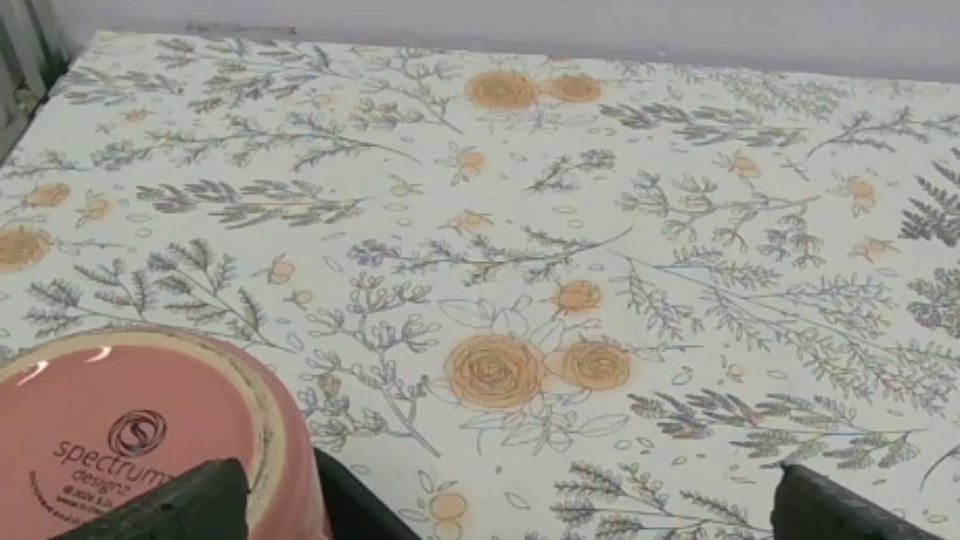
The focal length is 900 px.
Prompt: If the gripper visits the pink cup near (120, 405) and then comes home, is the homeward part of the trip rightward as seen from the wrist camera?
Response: yes

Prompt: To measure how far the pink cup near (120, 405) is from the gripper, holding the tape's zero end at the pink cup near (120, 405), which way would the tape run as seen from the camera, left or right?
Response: right

